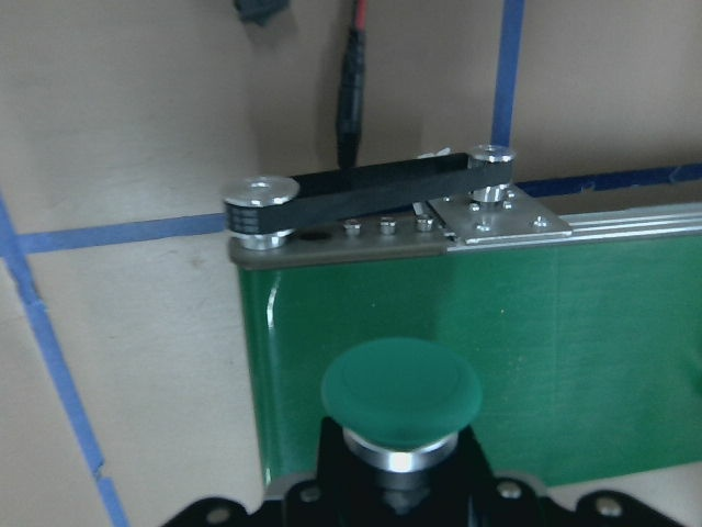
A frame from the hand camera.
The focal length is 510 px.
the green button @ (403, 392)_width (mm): 43
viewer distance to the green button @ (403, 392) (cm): 14
